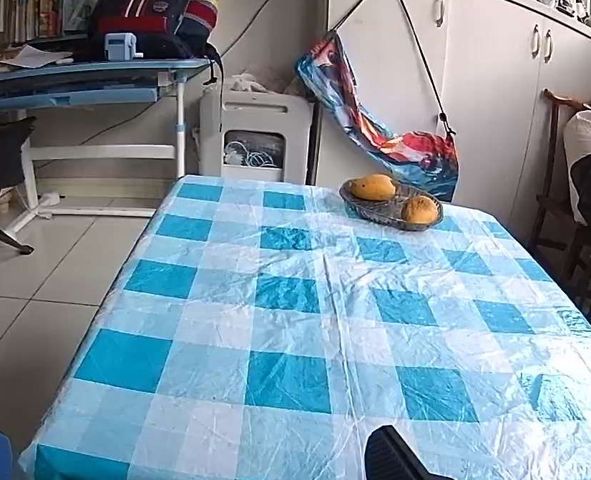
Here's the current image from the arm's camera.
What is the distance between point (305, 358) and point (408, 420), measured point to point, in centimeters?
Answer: 8.6 centimeters
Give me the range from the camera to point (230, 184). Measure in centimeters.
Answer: 61.0 centimeters
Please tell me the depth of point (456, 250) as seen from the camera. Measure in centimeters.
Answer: 52.3 centimeters
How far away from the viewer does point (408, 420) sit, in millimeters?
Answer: 259 millimeters
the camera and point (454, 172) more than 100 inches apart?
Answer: nope
